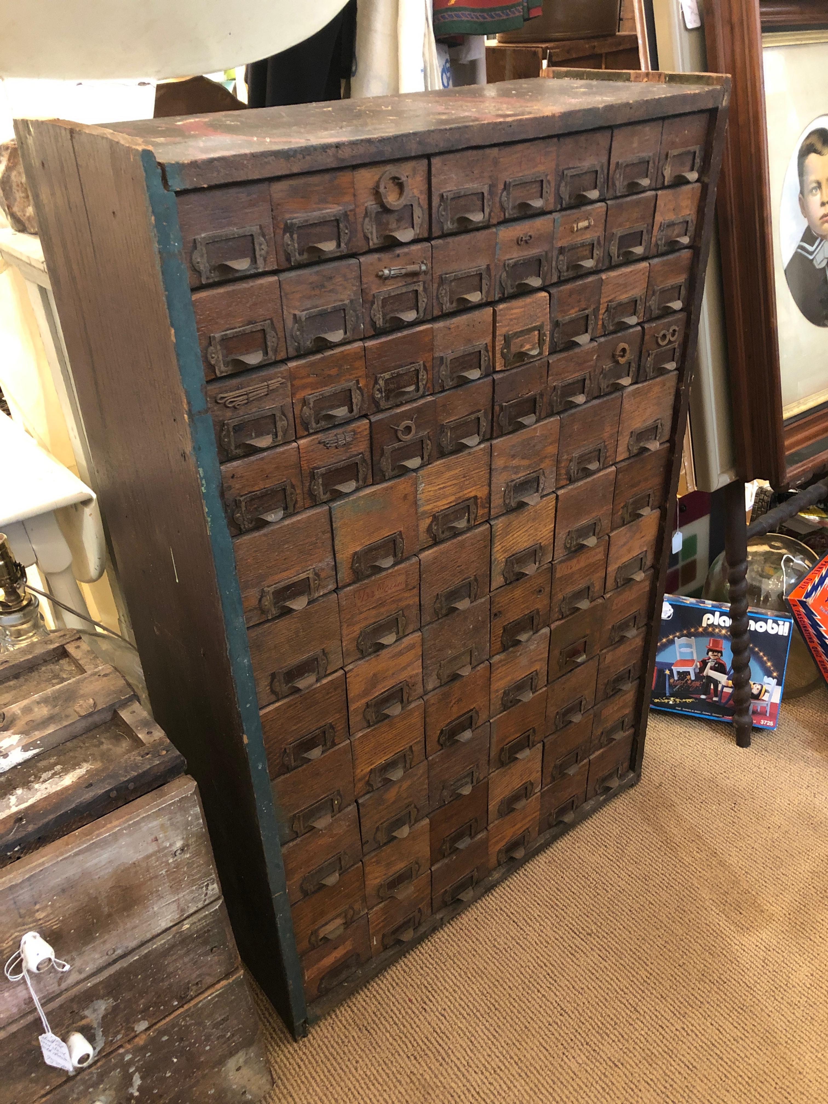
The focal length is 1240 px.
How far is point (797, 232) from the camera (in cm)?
191.9
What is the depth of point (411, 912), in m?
1.846
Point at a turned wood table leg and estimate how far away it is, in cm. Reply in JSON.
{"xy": [738, 609], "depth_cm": 214.0}
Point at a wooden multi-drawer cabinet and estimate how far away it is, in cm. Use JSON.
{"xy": [390, 469], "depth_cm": 145.1}
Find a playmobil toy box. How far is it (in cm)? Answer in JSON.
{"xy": [711, 660], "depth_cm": 228.4}
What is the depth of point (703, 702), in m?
2.324
